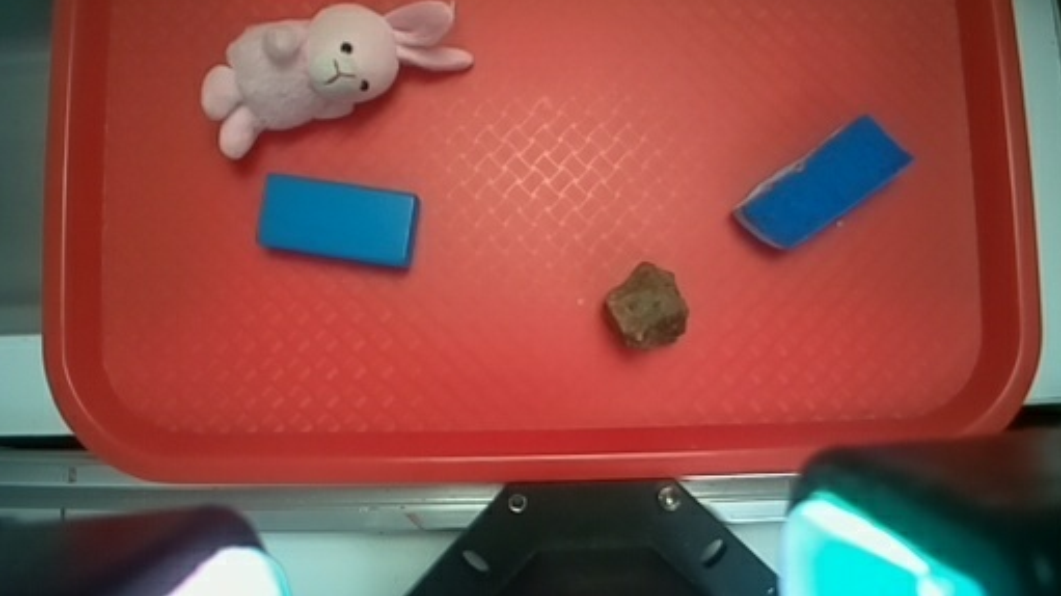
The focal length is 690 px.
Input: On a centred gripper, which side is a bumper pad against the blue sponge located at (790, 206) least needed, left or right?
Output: Left
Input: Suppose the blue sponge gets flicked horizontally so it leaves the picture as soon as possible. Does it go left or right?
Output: Right
